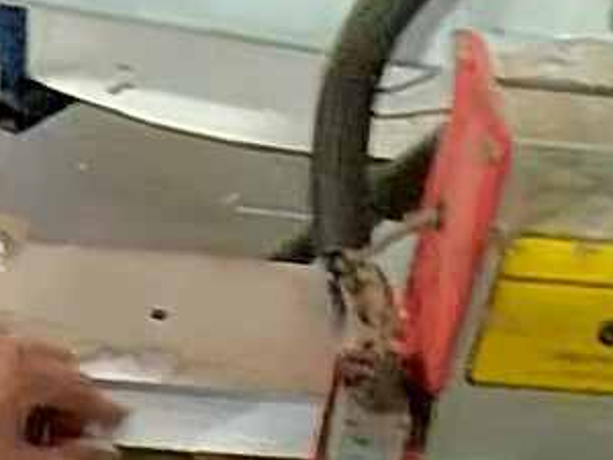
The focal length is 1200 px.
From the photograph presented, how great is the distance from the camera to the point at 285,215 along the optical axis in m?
0.859

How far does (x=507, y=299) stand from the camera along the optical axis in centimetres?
46.8

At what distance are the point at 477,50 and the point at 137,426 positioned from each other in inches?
10.02

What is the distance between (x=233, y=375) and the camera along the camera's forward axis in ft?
2.062

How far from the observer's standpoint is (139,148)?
2.849 ft

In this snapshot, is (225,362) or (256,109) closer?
(225,362)

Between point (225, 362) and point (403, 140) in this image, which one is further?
point (403, 140)

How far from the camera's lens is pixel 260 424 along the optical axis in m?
0.605

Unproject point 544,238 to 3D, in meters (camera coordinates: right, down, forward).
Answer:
(0.086, 0.004, 0.448)

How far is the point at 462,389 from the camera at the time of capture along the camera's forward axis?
1.621 ft

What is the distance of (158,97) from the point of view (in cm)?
86.1

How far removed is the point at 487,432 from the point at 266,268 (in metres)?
0.214

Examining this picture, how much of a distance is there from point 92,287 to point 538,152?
31.6 cm

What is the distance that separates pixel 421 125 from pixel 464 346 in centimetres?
32.4

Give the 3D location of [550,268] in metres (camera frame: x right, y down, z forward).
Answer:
(0.091, 0.015, 0.457)

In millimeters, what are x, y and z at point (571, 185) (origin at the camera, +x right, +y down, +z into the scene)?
(92, -15, 434)

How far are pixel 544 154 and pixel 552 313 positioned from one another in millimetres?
74

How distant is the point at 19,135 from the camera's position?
88.3 centimetres

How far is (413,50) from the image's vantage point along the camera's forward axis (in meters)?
0.652

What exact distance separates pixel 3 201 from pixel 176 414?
0.365 metres
